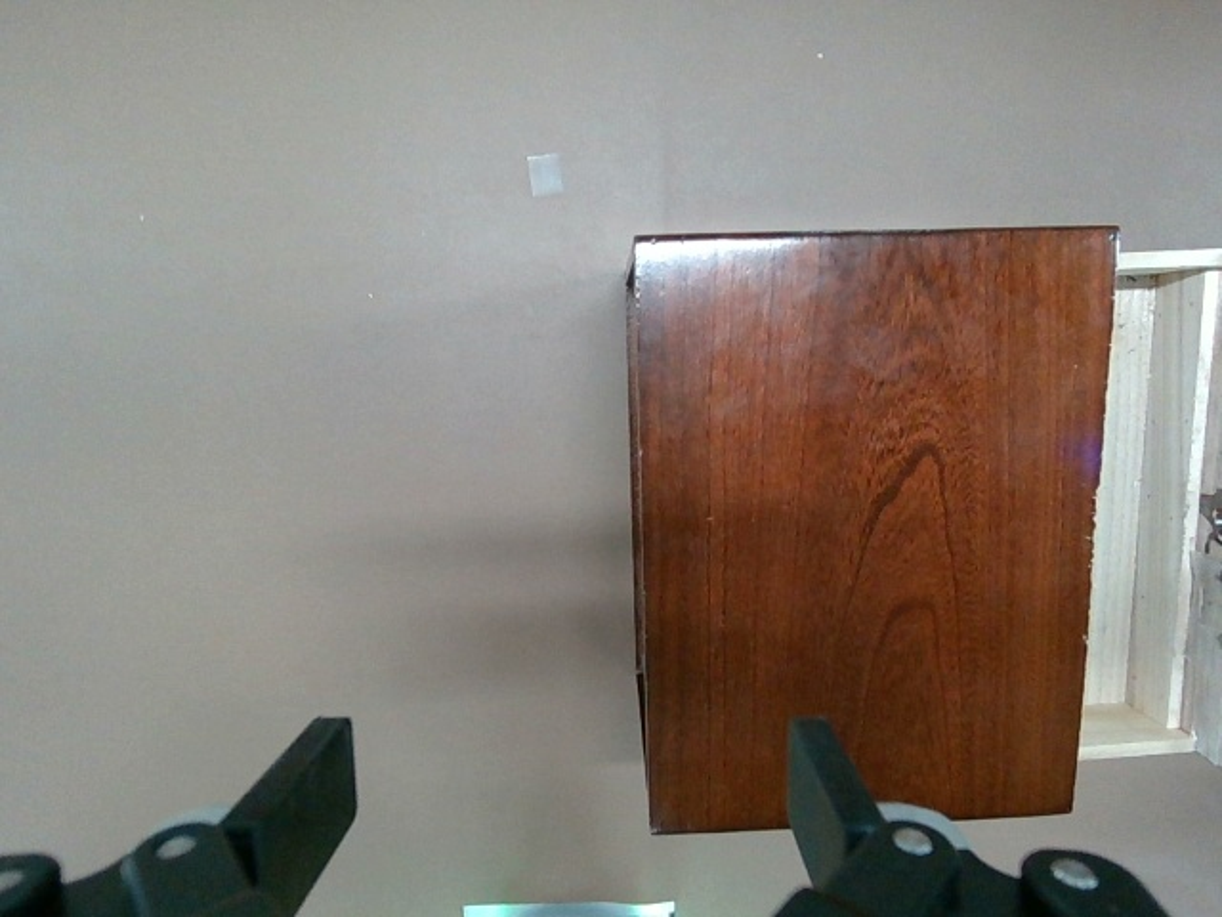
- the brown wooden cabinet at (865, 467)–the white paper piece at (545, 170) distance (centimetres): 34.2
